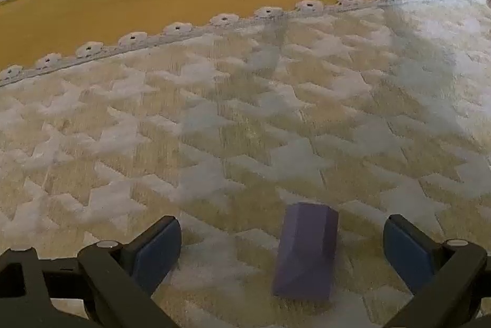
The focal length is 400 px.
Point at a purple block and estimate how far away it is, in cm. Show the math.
Location: (308, 232)
Endpoints: (279, 247), (333, 256)
Apparent size = √((333 - 279)² + (256 - 247)²) = 55 px
Physical size ≈ 2.1 cm
Depth = focal length · physical size / apparent size = 400 · 2.1 / 55 = 15.3 cm
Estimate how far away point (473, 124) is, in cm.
20.9
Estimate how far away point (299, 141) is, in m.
0.20
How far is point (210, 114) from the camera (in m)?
0.21
